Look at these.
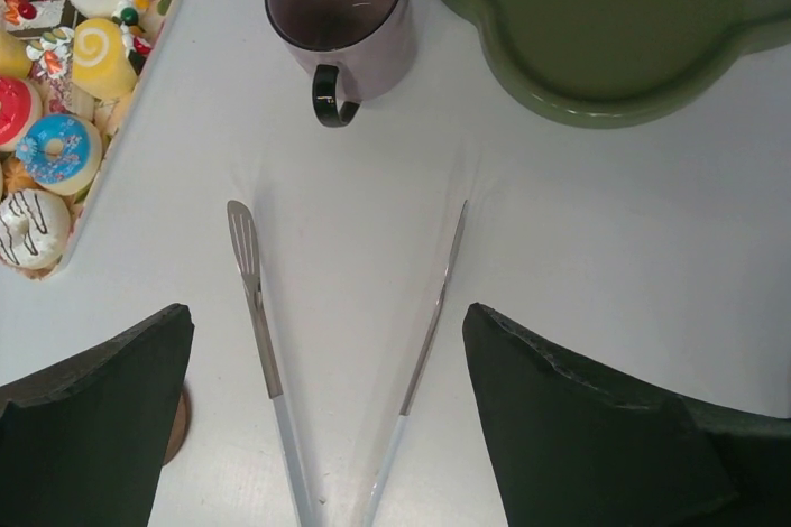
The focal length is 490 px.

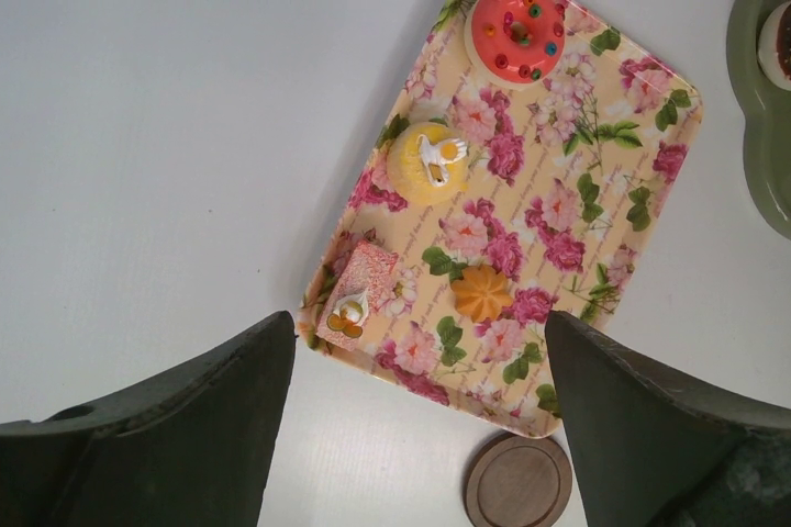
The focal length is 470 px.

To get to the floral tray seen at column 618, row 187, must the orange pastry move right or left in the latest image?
Right.
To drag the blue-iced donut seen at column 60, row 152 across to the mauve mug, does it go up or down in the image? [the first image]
Up.
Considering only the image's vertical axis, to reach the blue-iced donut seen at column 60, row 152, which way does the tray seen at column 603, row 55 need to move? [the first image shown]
Down.
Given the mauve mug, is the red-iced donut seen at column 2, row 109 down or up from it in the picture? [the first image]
Down.
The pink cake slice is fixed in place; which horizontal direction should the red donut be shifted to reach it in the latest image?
Left.
